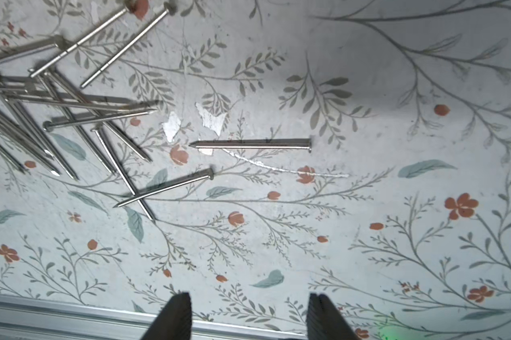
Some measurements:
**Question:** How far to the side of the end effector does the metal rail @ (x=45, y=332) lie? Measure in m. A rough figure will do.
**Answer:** Seen from the wrist camera, the metal rail @ (x=45, y=332) is offset from the fingertips by 0.21m left.

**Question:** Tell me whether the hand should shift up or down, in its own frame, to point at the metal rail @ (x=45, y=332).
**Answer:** To aim directly at the metal rail @ (x=45, y=332), the end effector must shift, in its own frame, down.

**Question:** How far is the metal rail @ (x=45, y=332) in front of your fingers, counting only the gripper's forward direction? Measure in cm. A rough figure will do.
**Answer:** The remaining forward travel before the fingers are even with the metal rail @ (x=45, y=332) is 10cm.

